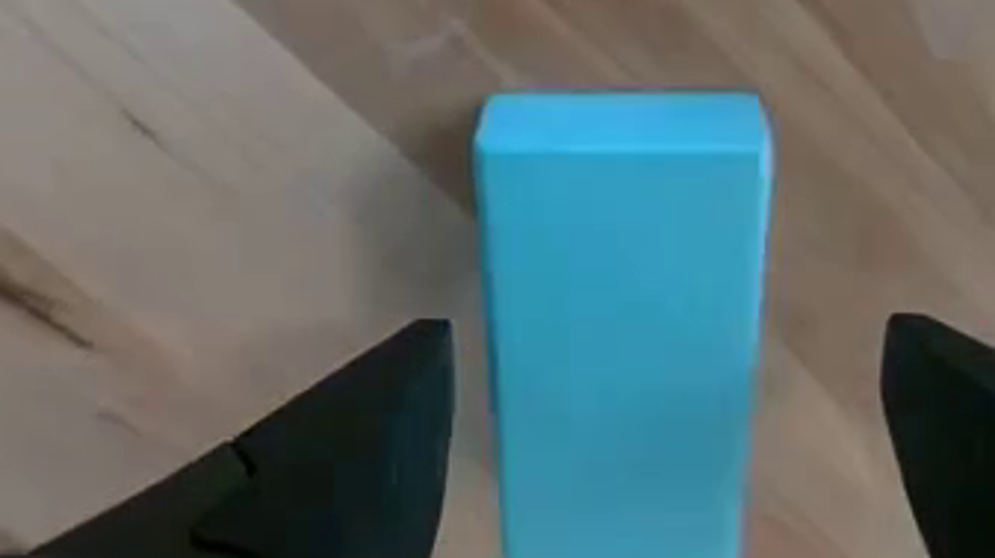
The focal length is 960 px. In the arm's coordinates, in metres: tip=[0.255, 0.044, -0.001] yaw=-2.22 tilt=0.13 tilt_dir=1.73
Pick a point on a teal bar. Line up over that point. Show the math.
Teal bar: at (618, 335)
Spot straight below the gripper: (680, 355)
Gap right in the picture: about -0.007 m
Gap up in the picture: about 0.006 m
Picture right, in the arm's axes = (cos(yaw), sin(yaw)) = (cos(-2.22), sin(-2.22)) = (-0.605, -0.797)
Picture up, in the arm's axes = (-sin(yaw), cos(yaw)) = (0.797, -0.605)
Move = gap right * picture right + gap up * picture up = -0.007 * (-0.605, -0.797) + 0.006 * (0.797, -0.605) = (0.009, 0.002) m
New position = tip + move = (0.255, 0.044) + (0.009, 0.002) = (0.264, 0.046) m
Distance to move = sqrt(0.009^2 + 0.002^2) = 0.009 m
Lined up to begin with (within 0.02 m)? 0.009 < 0.02, so yes
